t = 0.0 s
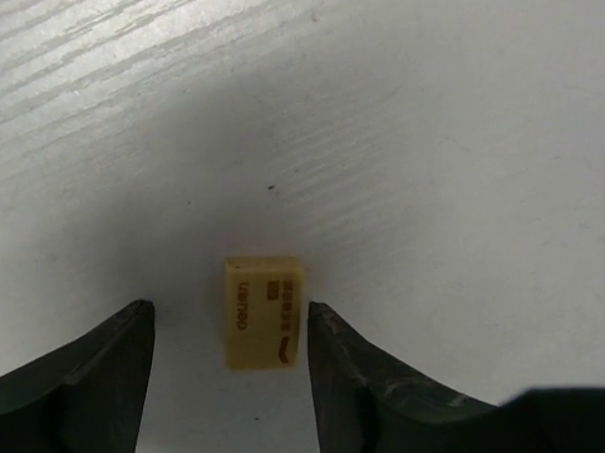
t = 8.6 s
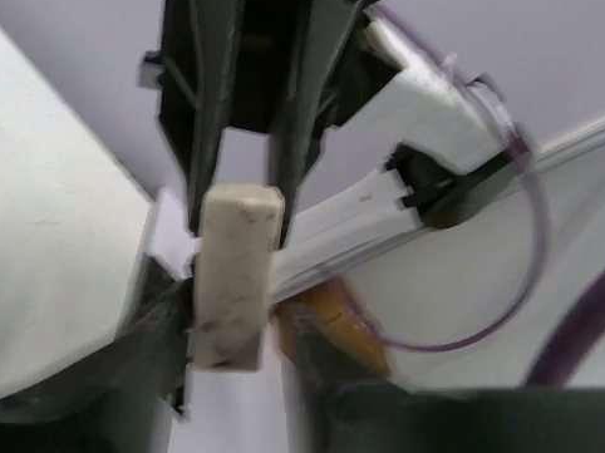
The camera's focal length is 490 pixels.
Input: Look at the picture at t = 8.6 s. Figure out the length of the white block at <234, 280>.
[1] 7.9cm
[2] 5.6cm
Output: 2
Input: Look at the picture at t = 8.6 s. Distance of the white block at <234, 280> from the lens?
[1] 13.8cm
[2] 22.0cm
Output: 1
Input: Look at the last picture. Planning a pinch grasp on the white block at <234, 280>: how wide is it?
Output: 2.2cm
